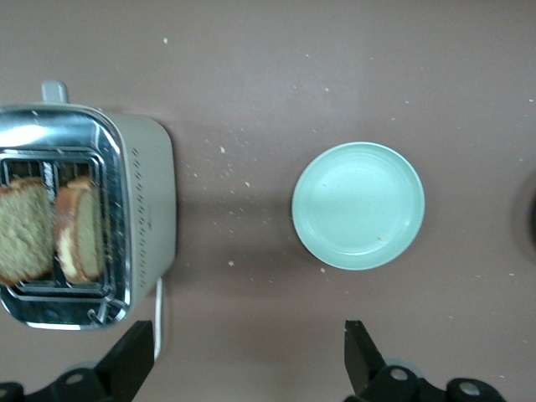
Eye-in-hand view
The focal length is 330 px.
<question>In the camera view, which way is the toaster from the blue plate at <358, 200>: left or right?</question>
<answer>left</answer>
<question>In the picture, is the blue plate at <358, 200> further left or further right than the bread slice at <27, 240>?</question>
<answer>right</answer>
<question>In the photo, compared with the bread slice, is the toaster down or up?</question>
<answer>up</answer>
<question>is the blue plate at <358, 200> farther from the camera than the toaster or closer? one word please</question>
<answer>farther</answer>
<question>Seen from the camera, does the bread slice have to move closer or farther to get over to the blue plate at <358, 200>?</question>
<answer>farther</answer>
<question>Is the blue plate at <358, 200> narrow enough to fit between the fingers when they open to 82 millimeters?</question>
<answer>no</answer>
